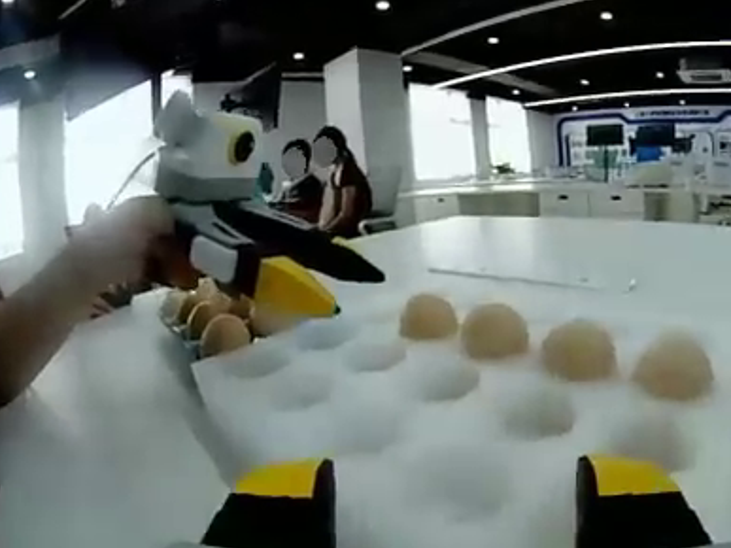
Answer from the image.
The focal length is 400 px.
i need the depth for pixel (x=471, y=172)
About 580.7 cm.
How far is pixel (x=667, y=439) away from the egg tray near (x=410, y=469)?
About 10.3 cm.
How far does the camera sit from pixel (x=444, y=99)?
About 552.6 cm.
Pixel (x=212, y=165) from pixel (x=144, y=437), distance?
About 19.2 cm.
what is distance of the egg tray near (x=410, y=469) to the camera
About 13.8 cm.
